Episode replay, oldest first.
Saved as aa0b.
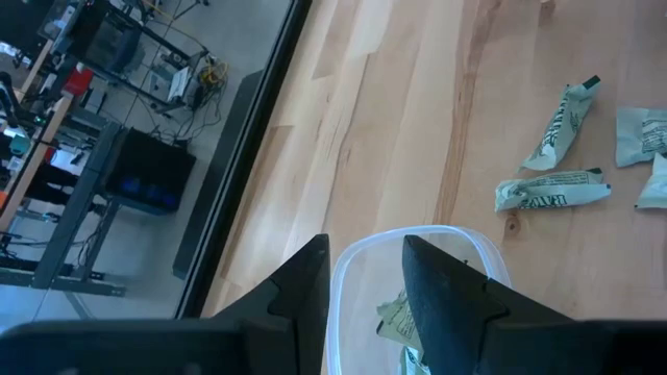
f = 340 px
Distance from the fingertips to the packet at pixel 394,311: 69 mm.
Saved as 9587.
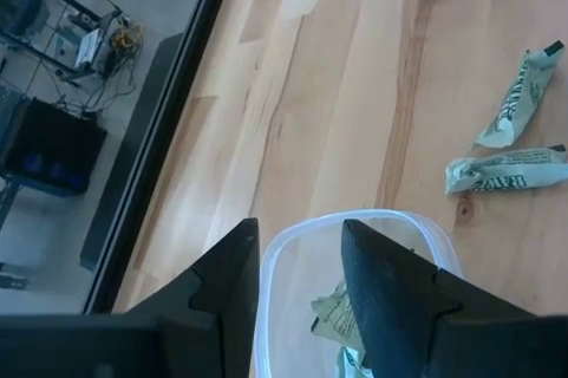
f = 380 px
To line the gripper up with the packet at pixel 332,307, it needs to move 18 mm right.
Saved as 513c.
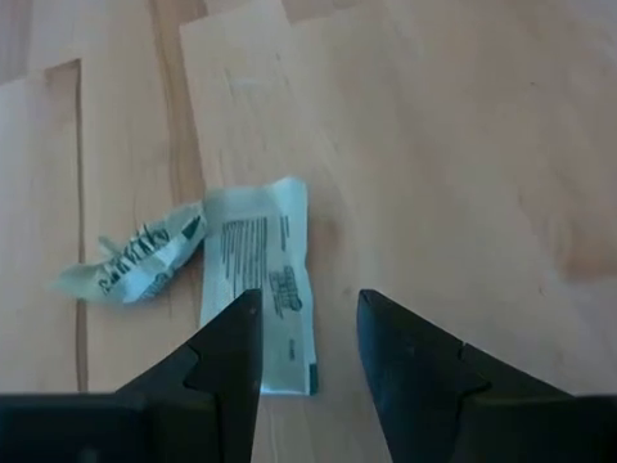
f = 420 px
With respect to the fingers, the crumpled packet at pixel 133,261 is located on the left.
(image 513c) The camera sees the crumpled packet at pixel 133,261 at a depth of 118 mm.
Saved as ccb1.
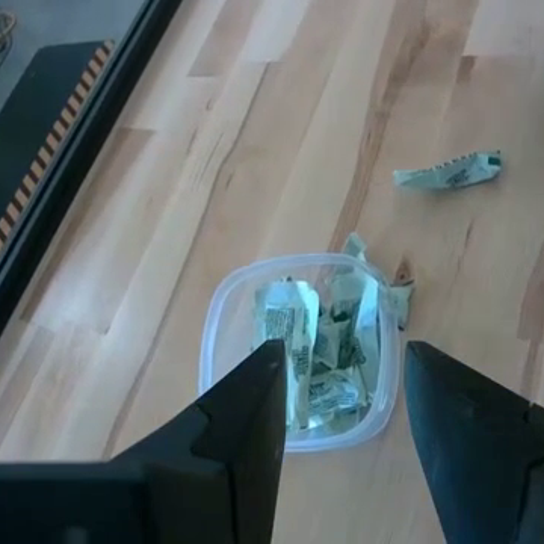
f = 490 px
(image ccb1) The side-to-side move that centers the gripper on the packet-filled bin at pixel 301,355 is 11 mm left.
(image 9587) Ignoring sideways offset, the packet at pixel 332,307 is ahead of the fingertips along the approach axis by 38 mm.
